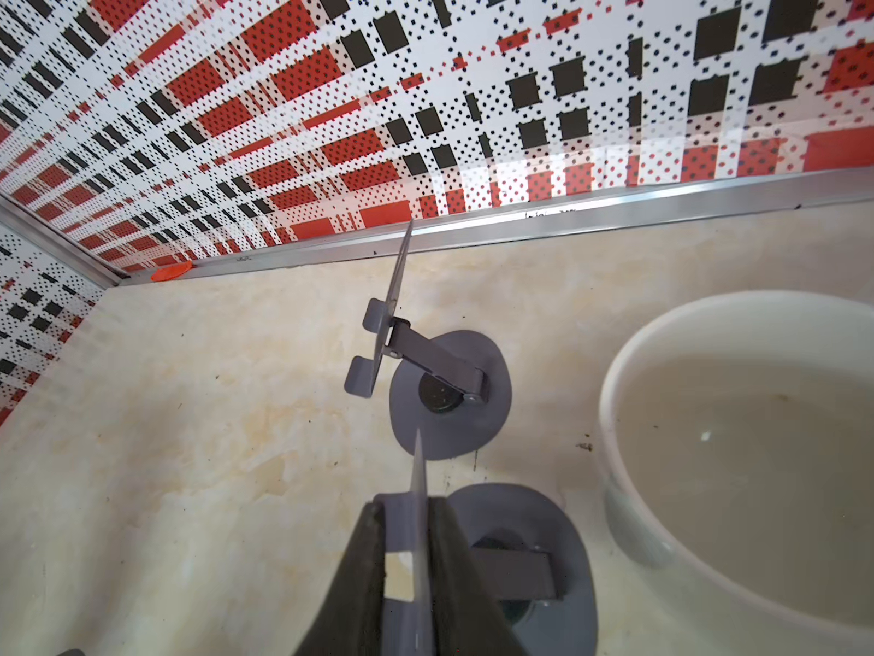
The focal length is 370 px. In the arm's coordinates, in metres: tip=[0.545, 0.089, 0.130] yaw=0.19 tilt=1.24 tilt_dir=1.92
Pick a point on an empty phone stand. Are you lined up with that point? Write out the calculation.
Empty phone stand: at (543, 522)
Going straight down, the gripper lands at: (401, 529)
Error right in the image ≈ 0.024 m
Error up in the image ≈ 0.025 m
Image right, in the arm's axes = (cos(yaw), sin(yaw)) = (cos(0.19), sin(0.19)) = (0.982, 0.189)
Image up, in the arm's axes = (-sin(yaw), cos(yaw)) = (-0.189, 0.982)
Move = error right × image right + error up × image up = 0.024 × (0.982, 0.189) + 0.025 × (-0.189, 0.982) = (0.019, 0.029) m
Target = tip + move = (0.545, 0.089) + (0.019, 0.029) = (0.564, 0.118) m
Length of the move = √(0.019² + 0.029²) = 0.035 m
Lined up (within 0.02 m)? 0.035 ≥ 0.02, so no
